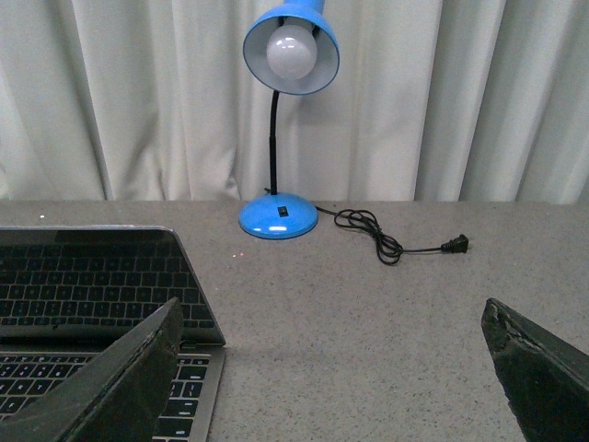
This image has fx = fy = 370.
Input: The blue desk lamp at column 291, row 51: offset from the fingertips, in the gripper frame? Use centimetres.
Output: 1 cm to the left; 3 cm up; 38 cm forward
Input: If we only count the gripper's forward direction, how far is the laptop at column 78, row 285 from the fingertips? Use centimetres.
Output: 15 cm
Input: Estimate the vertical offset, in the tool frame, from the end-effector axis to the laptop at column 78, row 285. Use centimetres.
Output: 12 cm down
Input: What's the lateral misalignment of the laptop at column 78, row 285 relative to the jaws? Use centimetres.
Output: 18 cm to the left
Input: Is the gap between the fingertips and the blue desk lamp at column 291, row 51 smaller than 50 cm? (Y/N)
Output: Y
